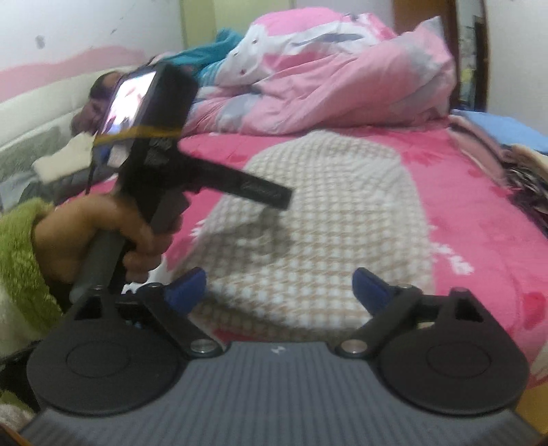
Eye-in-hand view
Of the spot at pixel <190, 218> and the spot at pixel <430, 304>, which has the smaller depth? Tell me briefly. The spot at pixel <430, 304> is closer.
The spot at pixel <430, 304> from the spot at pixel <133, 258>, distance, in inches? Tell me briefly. About 7.3 in.
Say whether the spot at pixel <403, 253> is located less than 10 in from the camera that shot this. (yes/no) yes
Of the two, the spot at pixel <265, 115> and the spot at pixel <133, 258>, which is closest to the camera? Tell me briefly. The spot at pixel <133, 258>, by the look of it.
